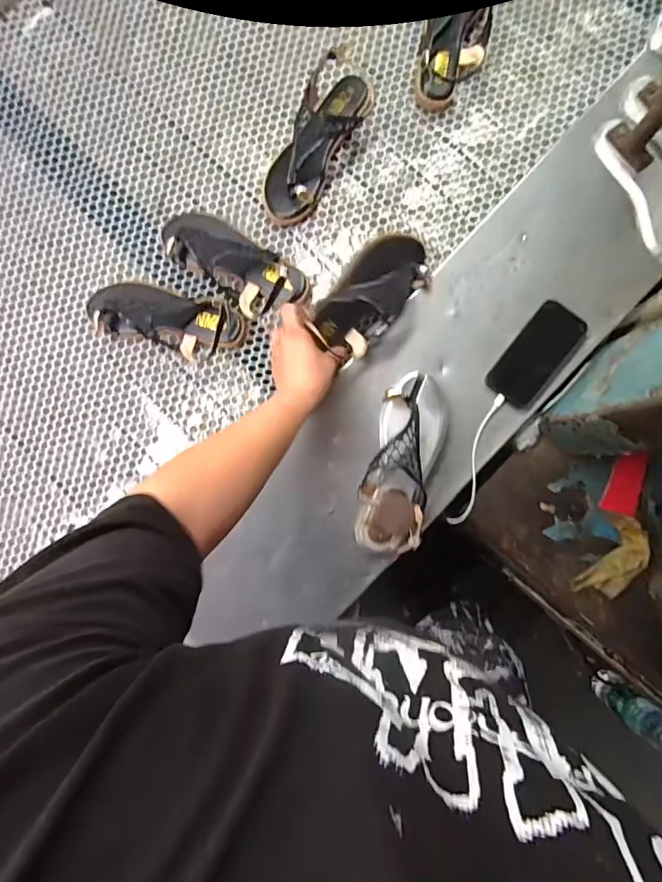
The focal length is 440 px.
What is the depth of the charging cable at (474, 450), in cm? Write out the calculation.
Edge pixels: (501, 393), (454, 525)
Real size ~ 19.7 cm
Size in pixels = sqrt((501 - 454)**2 + (525 - 393)**2) = 140 px
Depth = focal length * real size / size in pixels = 440 * 19.7 / 140 = 61.9 cm
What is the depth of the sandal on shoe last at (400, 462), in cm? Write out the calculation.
Edge pixels: (424, 374), (379, 553)
Real size ~ 24.8 cm
Size in pixels = sqrt((424 - 379)**2 + (553 - 374)**2) = 185 px
Depth = focal length * real size / size in pixels = 440 * 24.8 / 185 = 59.0 cm
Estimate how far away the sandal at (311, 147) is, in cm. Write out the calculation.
Edge pixels: (347, 49), (266, 211)
Real size ~ 26.4 cm
Size in pixels = sqrt((347 - 266)**2 + (211 - 49)**2) = 181 px
Depth = focal length * real size / size in pixels = 440 * 26.4 / 181 = 64.2 cm
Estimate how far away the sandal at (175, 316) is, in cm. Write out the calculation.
Edge pixels: (86, 302), (245, 341)
Real size ~ 23.8 cm
Size in pixels = sqrt((245 - 86)**2 + (341 - 302)**2) = 164 px
Depth = focal length * real size / size in pixels = 440 * 23.8 / 164 = 63.9 cm
